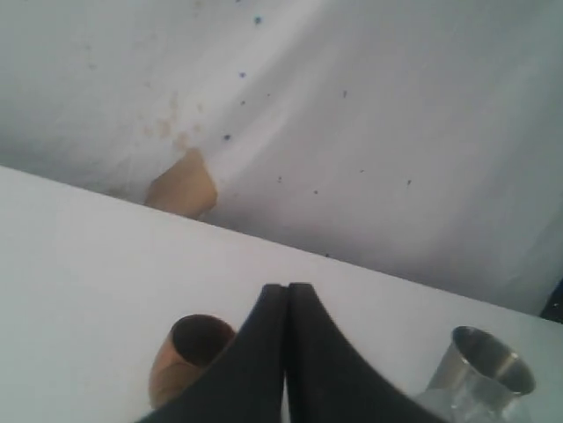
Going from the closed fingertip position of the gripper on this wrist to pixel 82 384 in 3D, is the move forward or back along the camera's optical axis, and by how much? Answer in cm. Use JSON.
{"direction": "forward", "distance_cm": 27.4}

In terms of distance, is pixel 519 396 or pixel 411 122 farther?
pixel 411 122

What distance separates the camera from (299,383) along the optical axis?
82 mm

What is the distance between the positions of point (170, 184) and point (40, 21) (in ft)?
0.995

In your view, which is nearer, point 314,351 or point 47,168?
point 314,351

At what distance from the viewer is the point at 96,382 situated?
0.400 meters

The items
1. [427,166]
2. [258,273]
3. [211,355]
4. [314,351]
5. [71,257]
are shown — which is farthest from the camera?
[427,166]

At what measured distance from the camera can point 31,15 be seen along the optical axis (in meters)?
0.630

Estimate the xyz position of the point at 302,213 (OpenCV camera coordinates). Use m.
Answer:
(0.039, 0.038, 0.783)

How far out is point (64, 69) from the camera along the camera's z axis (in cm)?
66.4

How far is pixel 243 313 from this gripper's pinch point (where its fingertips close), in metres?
0.460

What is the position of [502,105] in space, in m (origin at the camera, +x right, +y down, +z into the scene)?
(0.366, -0.143, 0.720)

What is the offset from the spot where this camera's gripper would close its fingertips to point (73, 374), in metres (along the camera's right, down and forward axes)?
(-0.191, 0.134, 0.281)

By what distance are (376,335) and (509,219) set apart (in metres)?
0.380

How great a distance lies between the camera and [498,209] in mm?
803

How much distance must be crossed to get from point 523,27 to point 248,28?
422 mm

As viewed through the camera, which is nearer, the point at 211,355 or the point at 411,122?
the point at 211,355

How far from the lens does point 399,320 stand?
68.0 centimetres

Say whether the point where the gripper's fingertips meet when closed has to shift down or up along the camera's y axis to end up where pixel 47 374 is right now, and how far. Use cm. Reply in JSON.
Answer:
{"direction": "down", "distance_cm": 13.1}

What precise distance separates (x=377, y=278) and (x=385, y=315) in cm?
11.1

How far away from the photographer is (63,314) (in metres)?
0.458

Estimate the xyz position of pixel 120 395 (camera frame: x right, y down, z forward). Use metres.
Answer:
(-0.146, 0.184, 0.398)

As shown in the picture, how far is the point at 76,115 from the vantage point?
69.4 cm

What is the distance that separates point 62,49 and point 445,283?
0.791m

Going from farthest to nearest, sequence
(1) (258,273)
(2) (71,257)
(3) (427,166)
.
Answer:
1. (3) (427,166)
2. (1) (258,273)
3. (2) (71,257)

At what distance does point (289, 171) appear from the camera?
0.748 metres

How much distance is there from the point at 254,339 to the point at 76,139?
0.713 metres
